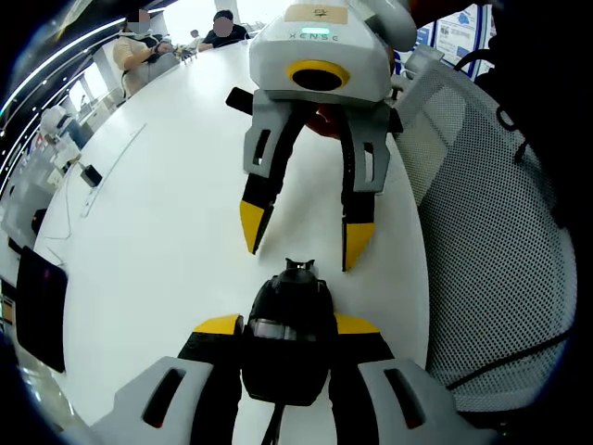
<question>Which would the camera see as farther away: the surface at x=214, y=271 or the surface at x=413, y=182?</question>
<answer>surface at x=413, y=182</answer>
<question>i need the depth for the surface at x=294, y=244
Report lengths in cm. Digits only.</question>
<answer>19.7</answer>
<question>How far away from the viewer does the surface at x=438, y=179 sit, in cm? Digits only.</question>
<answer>21.3</answer>
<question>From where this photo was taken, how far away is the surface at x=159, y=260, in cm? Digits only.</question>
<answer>19.6</answer>
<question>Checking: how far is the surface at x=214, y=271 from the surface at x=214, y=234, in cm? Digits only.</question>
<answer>4.3</answer>
